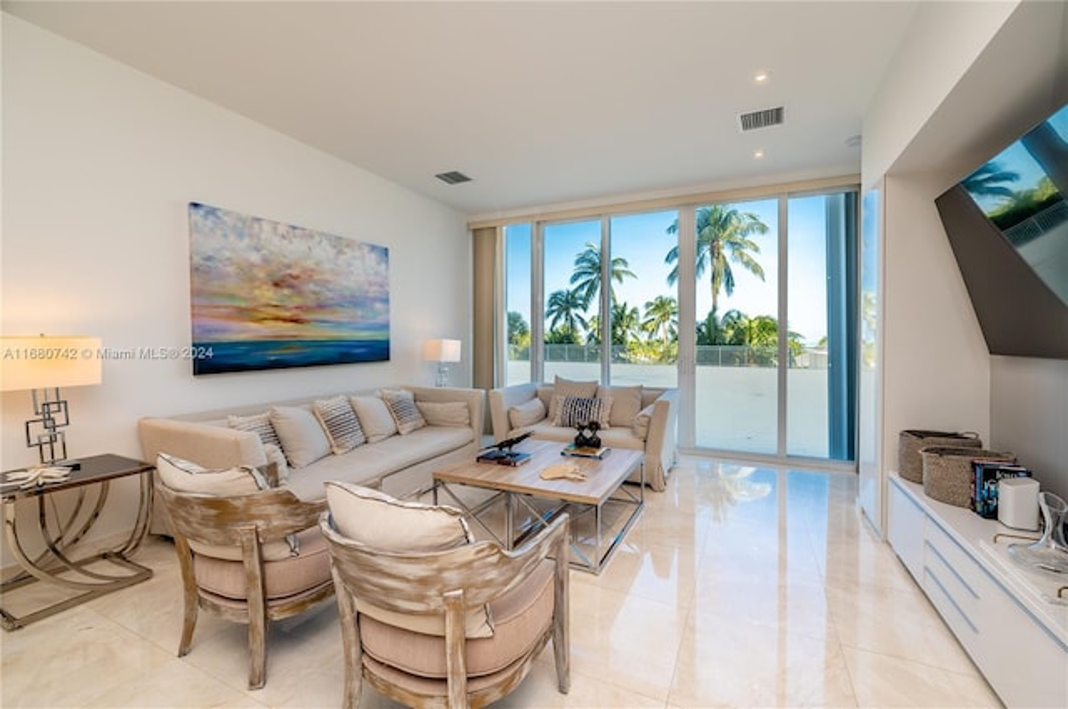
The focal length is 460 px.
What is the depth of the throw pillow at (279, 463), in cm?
292.6
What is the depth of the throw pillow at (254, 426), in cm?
310.5
